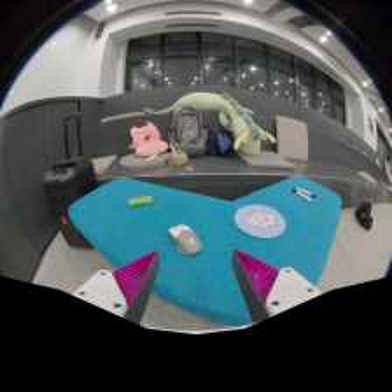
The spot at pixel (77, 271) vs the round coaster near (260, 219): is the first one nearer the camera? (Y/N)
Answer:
N
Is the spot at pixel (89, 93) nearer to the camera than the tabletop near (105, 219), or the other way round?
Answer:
the tabletop near (105, 219)
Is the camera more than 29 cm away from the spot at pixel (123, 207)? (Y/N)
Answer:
Y
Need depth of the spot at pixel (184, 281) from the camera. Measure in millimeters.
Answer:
about 330 mm
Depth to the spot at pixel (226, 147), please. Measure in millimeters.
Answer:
about 1224 mm
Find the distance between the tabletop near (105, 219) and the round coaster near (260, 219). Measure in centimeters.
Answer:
about 59.3 cm
